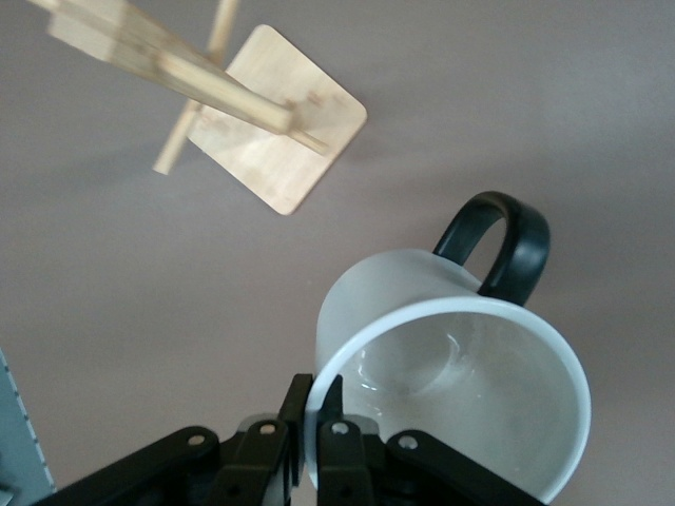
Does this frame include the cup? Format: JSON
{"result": true}

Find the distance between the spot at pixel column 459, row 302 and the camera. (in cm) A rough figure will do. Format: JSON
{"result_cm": 12}

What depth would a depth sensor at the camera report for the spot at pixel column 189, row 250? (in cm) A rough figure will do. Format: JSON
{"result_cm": 52}

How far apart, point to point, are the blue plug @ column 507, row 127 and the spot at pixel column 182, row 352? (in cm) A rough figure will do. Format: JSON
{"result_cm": null}

